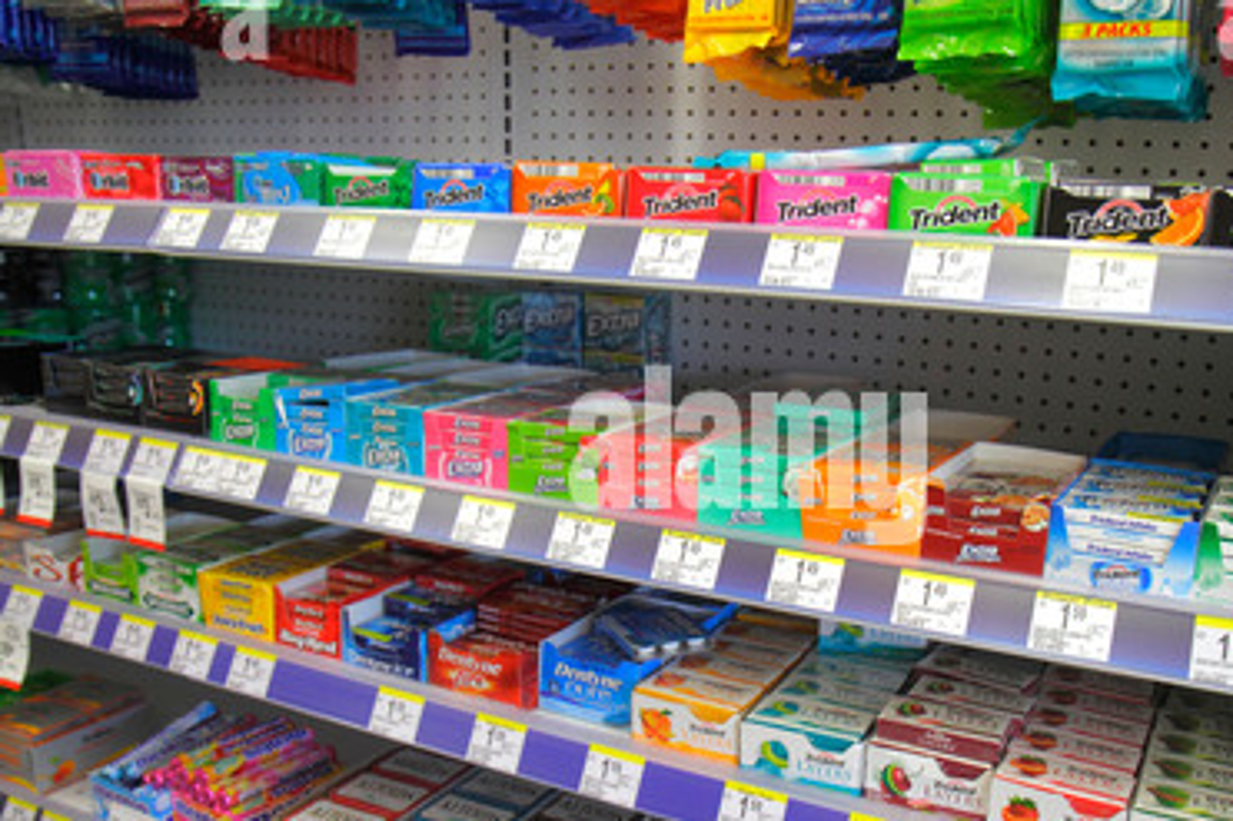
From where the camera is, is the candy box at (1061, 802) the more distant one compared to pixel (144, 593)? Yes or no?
No.

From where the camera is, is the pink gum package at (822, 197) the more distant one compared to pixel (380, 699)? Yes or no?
No.

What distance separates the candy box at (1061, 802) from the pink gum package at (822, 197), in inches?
15.5 in

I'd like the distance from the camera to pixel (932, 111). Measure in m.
It's roughly 1.046 m from the lens.

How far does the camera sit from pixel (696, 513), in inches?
It's about 35.8 in away.

